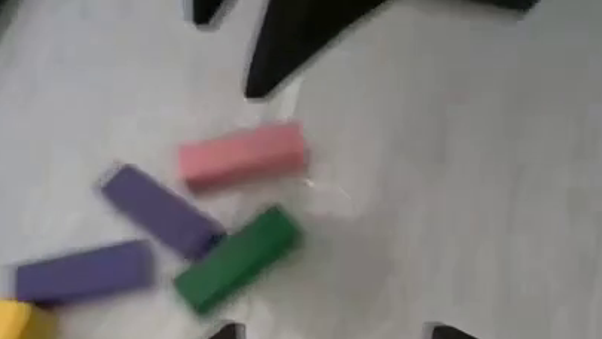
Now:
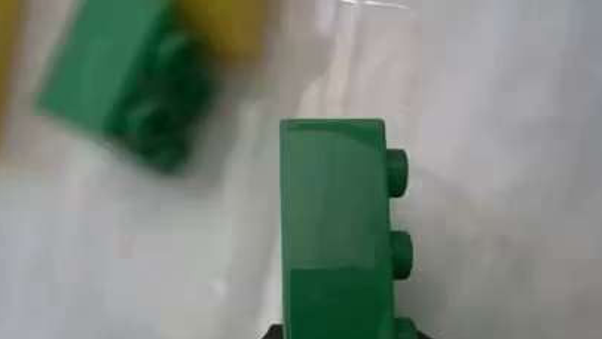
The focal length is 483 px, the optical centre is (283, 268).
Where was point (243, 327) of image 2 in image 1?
out of view
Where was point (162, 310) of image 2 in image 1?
out of view
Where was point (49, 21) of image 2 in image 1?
out of view
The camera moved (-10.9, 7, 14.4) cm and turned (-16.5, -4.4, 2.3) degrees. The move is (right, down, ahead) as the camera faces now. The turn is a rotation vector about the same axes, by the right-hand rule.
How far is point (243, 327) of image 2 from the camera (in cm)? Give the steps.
Match in image 1: out of view, so can't triangulate
Depth ≈ 12.5 cm
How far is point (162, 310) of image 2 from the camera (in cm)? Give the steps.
Match in image 1: out of view, so can't triangulate
Depth ≈ 12.9 cm
